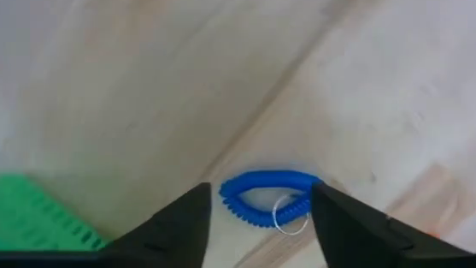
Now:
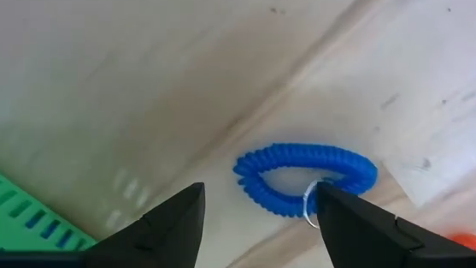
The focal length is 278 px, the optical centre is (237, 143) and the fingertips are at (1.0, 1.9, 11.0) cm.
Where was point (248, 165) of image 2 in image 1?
[230, 188]
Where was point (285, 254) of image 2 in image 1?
[272, 262]
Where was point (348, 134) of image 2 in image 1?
[308, 157]
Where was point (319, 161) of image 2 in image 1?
[283, 182]
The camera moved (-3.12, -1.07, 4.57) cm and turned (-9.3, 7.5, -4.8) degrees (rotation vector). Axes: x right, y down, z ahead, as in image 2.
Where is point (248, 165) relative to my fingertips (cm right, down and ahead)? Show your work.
In image 1: (230, 188)
Lens distortion: small
Corrected for the turn = (230, 188) rotated by (9.3, -7.5, 4.8) degrees = (192, 140)
Disparity in x = 192 - 248 = -56 px
Pixels from centre = 192 - 237 = -45 px
Depth = (focal length * move right - pixels from centre * move ahead) / disparity = (278 * (-3.12) - (-45) * 4.57) / (-56) = (-867.36 - (-205.65)) / (-56) = -661.71 / (-56) = 11.8 cm
Right of the camera = (x - centre x) * depth / focal length = (248 - 237) * 11.8 / 278 = 0.5 cm
Down from the camera = (y - centre y) * depth / focal length = (165 - 143) * 11.8 / 278 = 0.9 cm
Offset = (right, down, depth) - fingertips = (0.5, 0.9, 11.8) - (1.0, 1.9, 11.0) = (-0.5, -1.0, 0.8) cm
Between the fingers? maybe
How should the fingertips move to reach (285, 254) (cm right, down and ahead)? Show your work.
In image 1: (272, 262)
Lens distortion: small
Corrected for the turn = (272, 262) rotated by (9.3, -7.5, 4.8) degrees = (227, 212)
Disparity in x = 227 - 285 = -58 px
Pixels from centre = 227 - 237 = -10 px
Depth = (focal length * move right - pixels from centre * move ahead) / disparity = (278 * (-3.12) - (-10) * 4.57) / (-58) = (-867.36 - (-45.7)) / (-58) = -821.66 / (-58) = 14.2 cm
Right of the camera = (x - centre x) * depth / focal length = (285 - 237) * 14.2 / 278 = 2.5 cm
Down from the camera = (y - centre y) * depth / focal length = (254 - 143) * 14.2 / 278 = 5.7 cm
Offset = (right, down, depth) - fingertips = (2.5, 5.7, 14.2) - (1.0, 1.9, 11.0) = (1.5, 3.8, 3.2) cm
Between the fingers? no
